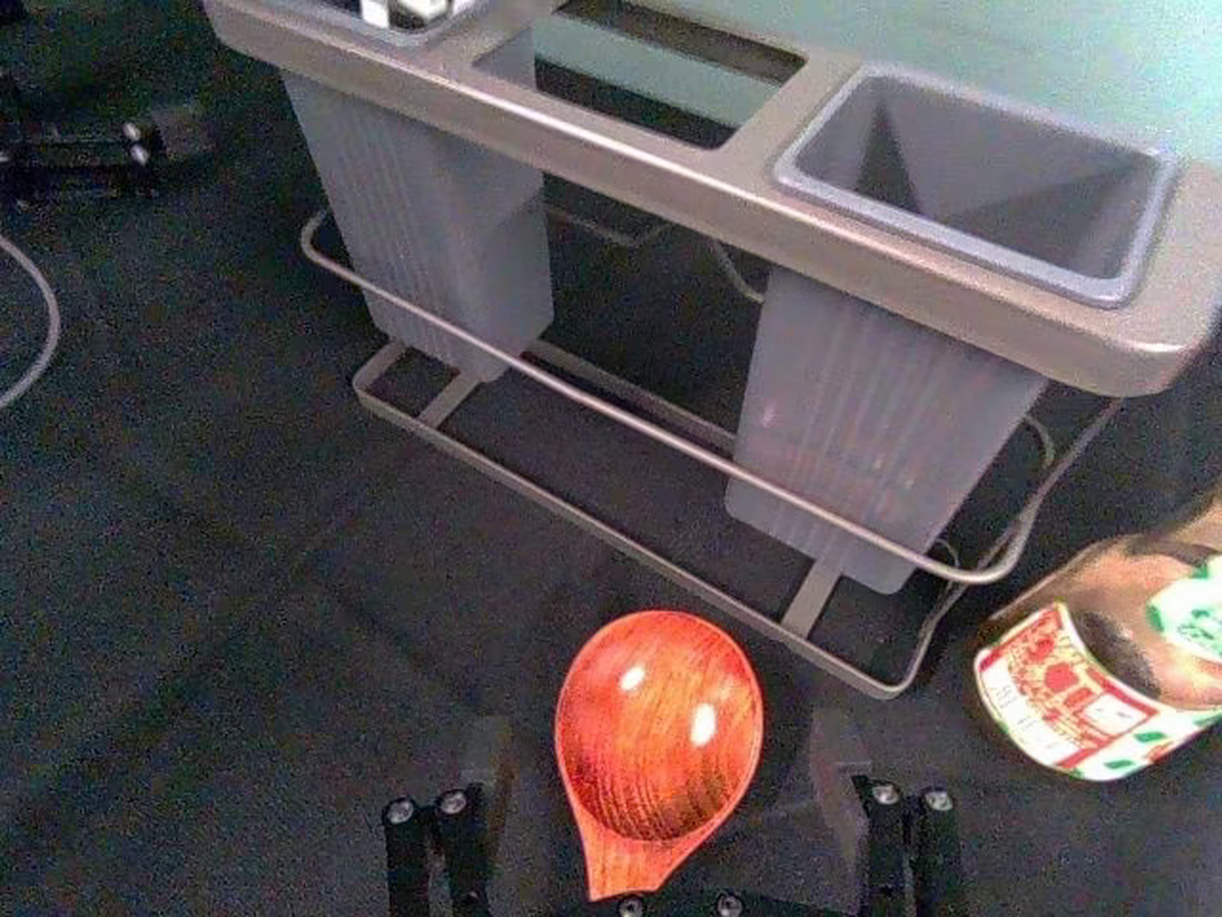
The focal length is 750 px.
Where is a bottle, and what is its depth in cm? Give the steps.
Location: (1096, 669)
Edge pixels: (1080, 554), (1177, 747)
Apparent size = sqrt((1177 - 1080)^2 + (747 - 554)^2) = 216 px
Actual size: about 5.4 cm
Depth = focal length * actual size / apparent size = 750 * 5.4 / 216 = 18.8 cm
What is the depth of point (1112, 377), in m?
0.121
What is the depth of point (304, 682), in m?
0.252
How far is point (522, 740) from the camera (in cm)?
24.1
